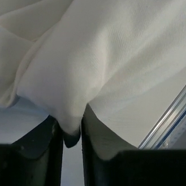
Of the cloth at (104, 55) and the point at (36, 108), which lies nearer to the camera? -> The cloth at (104, 55)
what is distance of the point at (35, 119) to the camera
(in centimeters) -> 17.4 cm
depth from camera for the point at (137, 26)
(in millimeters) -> 134 mm
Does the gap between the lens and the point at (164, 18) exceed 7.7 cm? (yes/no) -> Yes
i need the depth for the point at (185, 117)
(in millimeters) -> 399 mm
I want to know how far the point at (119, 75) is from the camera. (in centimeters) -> 15.4 cm
